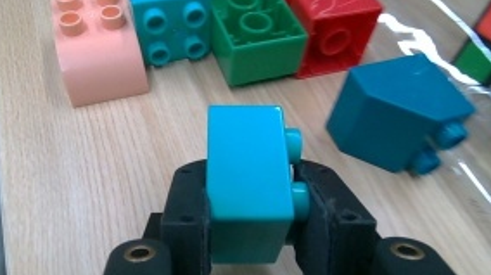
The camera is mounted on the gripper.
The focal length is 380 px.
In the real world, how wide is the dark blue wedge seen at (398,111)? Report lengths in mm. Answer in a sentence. The true width of the dark blue wedge seen at (398,111) is 42 millimeters.
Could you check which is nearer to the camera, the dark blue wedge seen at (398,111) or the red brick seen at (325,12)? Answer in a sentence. Between the dark blue wedge seen at (398,111) and the red brick seen at (325,12), the one closer to the camera is the dark blue wedge.
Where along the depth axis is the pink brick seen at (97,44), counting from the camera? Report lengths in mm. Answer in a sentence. The pink brick seen at (97,44) is at a depth of 148 millimeters.
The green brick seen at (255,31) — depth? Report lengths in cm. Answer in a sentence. The camera sees the green brick seen at (255,31) at a depth of 14.8 centimeters.
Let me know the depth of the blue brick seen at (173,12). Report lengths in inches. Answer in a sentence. The range from the camera to the blue brick seen at (173,12) is 5.9 inches.
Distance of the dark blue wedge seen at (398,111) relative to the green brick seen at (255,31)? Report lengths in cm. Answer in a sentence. The straight-line distance between the green brick seen at (255,31) and the dark blue wedge seen at (398,111) is 6.2 centimeters.
